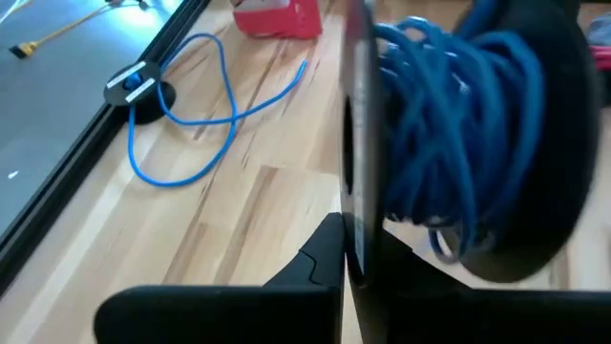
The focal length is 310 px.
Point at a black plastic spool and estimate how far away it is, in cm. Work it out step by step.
Location: (149, 113)
Edge pixels: (125, 108), (160, 72)
Size in the image = √((160 − 125)² + (108 − 72)²) = 50 px
Physical size ≈ 5.8 cm
Depth = focal length × physical size ÷ size in the image = 310 × 5.8 ÷ 50 = 36.0 cm
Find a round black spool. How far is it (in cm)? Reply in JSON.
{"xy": [541, 220], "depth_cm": 7.2}
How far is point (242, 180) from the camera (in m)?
0.300
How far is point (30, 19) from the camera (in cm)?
245.5
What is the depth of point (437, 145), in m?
0.070
